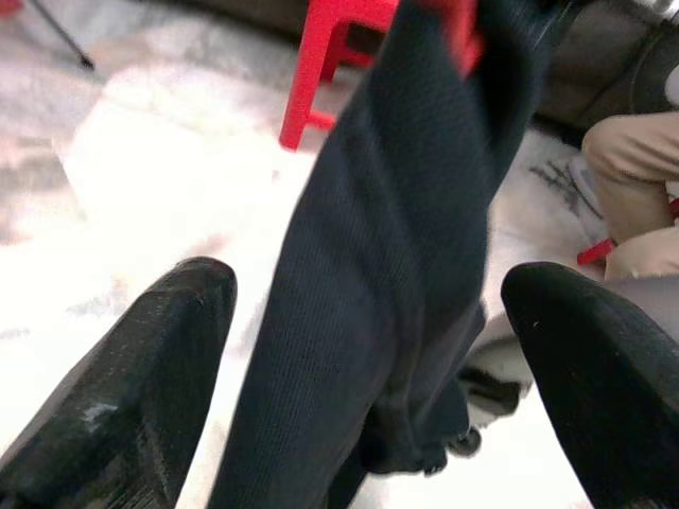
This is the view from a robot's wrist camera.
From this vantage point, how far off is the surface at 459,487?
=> approximately 77.2 centimeters
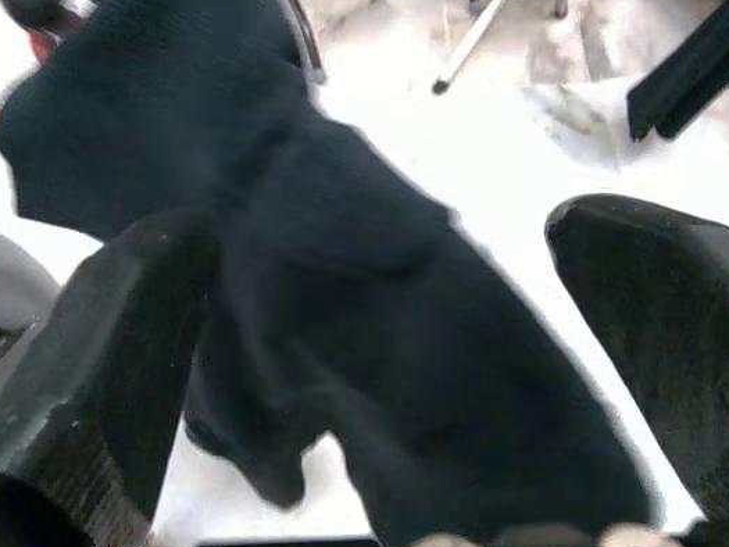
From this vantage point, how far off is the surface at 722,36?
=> approximately 87.3 centimeters
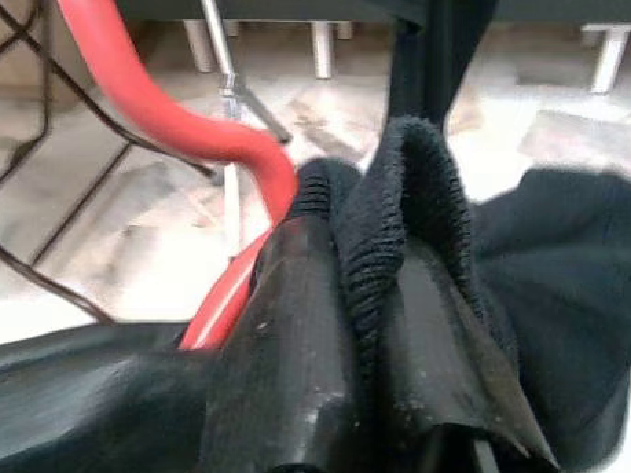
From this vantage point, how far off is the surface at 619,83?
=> approximately 131.3 centimeters
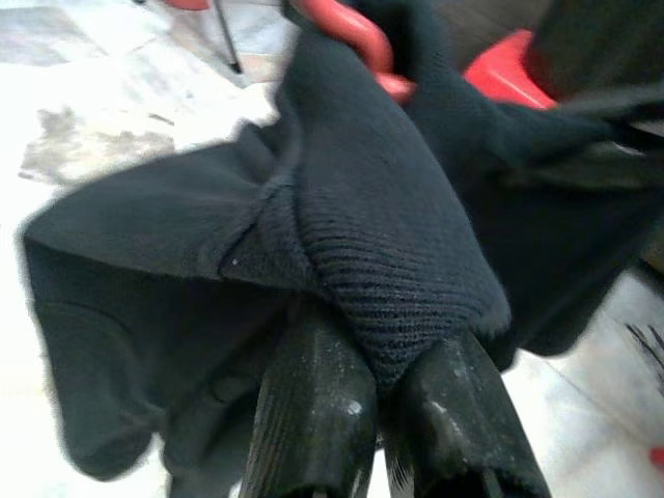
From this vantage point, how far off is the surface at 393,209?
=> approximately 7.0 centimeters
